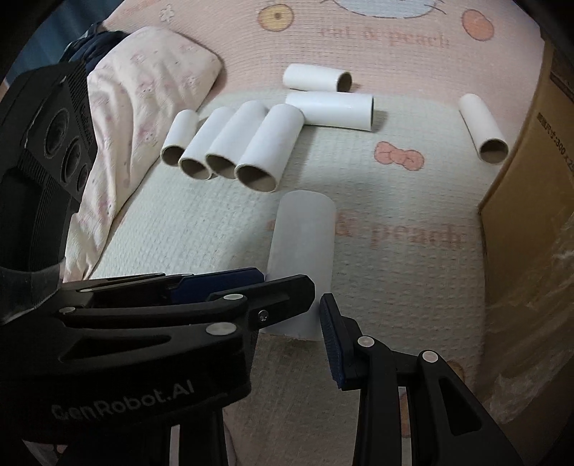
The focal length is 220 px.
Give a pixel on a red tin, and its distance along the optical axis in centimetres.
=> Not found.
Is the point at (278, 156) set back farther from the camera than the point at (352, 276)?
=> Yes.
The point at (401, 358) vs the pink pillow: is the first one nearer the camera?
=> Yes.
